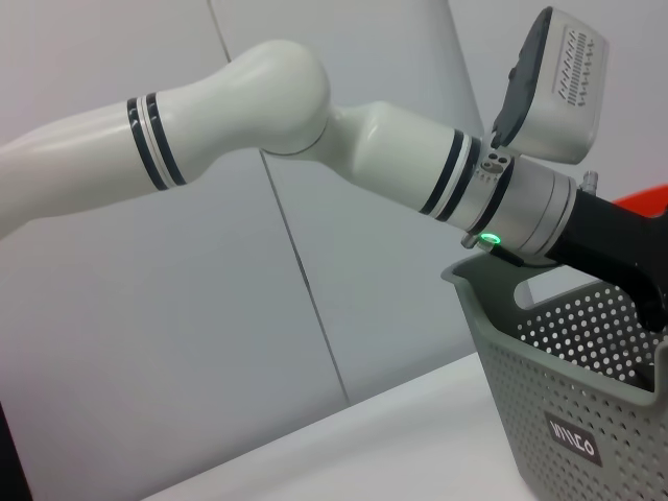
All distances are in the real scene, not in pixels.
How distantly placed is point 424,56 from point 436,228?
230 mm

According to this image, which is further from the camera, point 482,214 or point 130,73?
point 130,73

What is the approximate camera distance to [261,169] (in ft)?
2.673

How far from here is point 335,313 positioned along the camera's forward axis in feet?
2.815

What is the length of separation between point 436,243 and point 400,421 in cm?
26.3

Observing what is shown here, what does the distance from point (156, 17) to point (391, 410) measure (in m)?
0.553

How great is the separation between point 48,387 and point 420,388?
459mm

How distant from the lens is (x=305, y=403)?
857 mm

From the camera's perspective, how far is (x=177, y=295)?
803mm

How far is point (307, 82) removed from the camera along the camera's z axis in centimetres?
40.8

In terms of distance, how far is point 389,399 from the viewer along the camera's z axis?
808 mm

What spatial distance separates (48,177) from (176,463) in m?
0.512

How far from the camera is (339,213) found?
84.6cm

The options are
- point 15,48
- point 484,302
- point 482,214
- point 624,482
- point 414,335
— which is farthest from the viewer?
point 414,335

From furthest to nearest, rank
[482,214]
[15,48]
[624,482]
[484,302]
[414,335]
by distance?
[414,335] > [15,48] > [484,302] > [482,214] > [624,482]

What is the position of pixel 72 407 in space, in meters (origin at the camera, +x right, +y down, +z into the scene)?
(-0.330, 0.192, 0.786)

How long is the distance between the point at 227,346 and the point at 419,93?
42.0 cm

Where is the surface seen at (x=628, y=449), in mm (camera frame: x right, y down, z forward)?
(152, 104, 337)

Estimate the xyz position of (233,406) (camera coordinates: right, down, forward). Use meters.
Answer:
(-0.141, 0.203, 0.833)

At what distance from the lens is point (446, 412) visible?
71.7cm

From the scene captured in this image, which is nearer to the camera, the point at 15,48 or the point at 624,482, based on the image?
the point at 624,482

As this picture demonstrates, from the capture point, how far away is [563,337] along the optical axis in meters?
0.589

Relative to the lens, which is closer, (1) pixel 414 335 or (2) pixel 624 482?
(2) pixel 624 482
